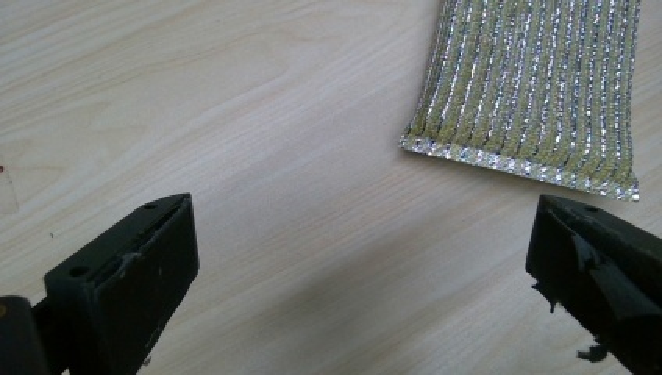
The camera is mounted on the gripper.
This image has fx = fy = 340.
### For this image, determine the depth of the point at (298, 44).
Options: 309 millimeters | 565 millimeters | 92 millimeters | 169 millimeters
169 millimeters

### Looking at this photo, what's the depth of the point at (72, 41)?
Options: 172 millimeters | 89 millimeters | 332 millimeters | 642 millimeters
172 millimeters

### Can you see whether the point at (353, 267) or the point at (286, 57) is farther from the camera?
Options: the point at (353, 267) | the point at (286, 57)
the point at (286, 57)

